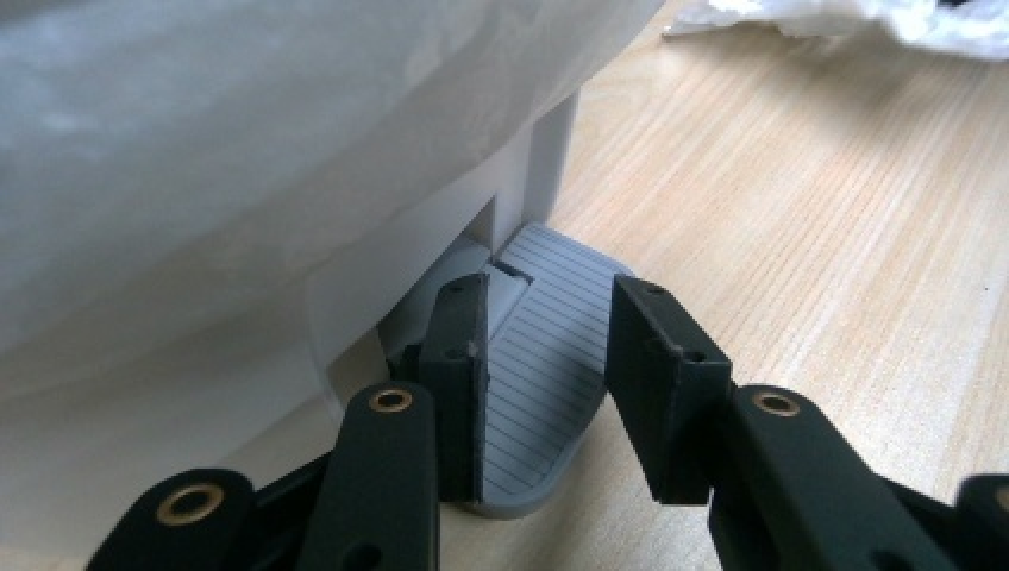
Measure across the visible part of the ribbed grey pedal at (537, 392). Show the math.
True size ≈ 6.2 cm
Edges: (513, 515), (568, 239)
Size in pixels = √((568 − 513)² + (515 − 239)²) = 281 px
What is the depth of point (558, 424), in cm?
9.5
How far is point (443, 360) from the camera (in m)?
0.071
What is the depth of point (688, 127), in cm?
18.5
